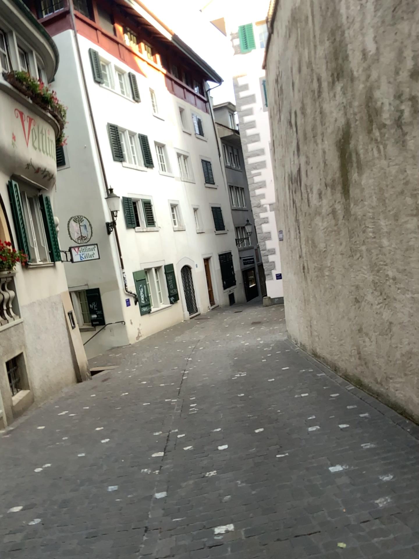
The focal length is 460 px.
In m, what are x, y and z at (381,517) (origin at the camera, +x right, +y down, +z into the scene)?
(0.96, 1.35, 2.55)

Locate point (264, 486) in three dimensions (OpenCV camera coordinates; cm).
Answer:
(39, 148, 322)

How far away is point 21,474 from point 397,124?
446cm

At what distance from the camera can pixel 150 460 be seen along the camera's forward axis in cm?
424

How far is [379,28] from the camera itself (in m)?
3.63

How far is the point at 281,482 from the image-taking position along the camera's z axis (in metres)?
3.23

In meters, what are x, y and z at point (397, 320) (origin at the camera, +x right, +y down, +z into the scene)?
(1.67, 0.42, 4.09)

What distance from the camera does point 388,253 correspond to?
410 centimetres

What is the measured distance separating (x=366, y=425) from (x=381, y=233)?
5.62 feet

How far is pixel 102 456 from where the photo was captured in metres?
4.59

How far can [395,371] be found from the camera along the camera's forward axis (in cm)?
423

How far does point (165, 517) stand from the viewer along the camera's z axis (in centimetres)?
302

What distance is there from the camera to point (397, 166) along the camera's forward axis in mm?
3580

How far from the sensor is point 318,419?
14.9 feet

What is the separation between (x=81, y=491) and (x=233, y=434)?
1536 millimetres
